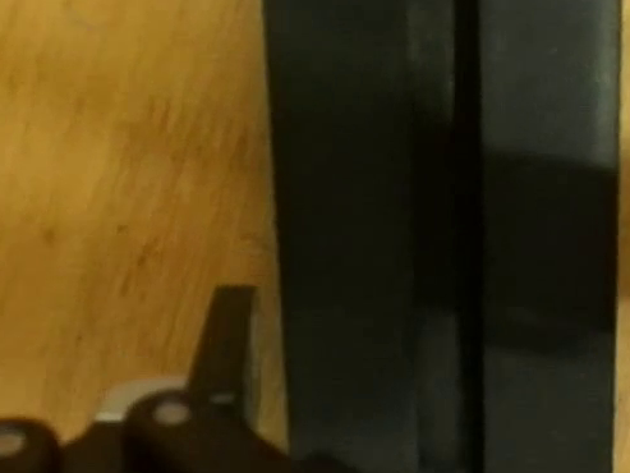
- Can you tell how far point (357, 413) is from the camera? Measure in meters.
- around 0.182 m
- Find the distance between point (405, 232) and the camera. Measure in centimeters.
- around 17.1 cm
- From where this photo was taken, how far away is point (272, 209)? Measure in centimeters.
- around 19.0 cm
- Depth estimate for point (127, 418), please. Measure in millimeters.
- around 116 mm
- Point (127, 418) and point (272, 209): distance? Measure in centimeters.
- around 8.0 cm
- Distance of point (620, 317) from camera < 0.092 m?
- no
